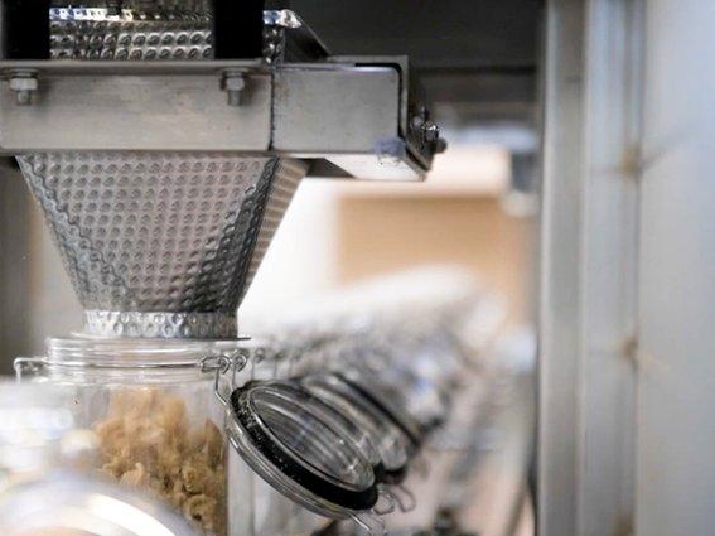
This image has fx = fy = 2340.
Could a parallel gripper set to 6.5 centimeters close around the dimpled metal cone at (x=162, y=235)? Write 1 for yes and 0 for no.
0
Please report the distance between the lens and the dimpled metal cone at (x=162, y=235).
158.1 centimeters.
